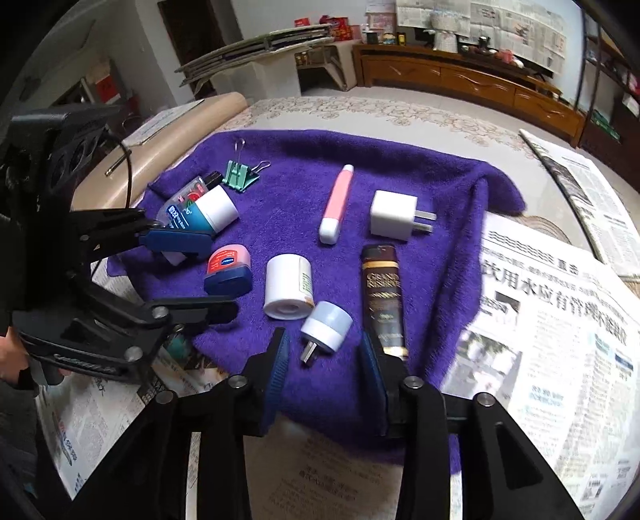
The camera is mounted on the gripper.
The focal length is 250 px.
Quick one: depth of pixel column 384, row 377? 8.3 cm.
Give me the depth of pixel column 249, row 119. Roughly 38.5 cm.
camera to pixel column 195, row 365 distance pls Roughly 14.6 cm from the viewpoint.
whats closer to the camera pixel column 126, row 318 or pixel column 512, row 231 Closer: pixel column 126, row 318
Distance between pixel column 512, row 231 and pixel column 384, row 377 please Close to 17.4 cm.
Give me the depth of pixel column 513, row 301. It's roughly 13.3 cm from the lens.
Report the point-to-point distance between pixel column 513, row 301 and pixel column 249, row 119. I get 48.4 cm.
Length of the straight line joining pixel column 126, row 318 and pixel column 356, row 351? Somewhere around 12.2 cm.
